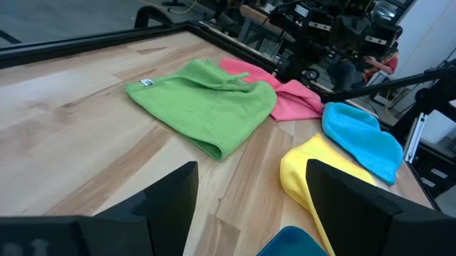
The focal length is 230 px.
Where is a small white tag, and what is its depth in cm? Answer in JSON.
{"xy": [146, 82], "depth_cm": 37.5}
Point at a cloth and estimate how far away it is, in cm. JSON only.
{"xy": [350, 124], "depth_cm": 55.2}
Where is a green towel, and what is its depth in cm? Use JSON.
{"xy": [214, 107], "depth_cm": 40.7}
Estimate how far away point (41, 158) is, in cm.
21.3
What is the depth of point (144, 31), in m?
0.528
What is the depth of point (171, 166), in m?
0.270
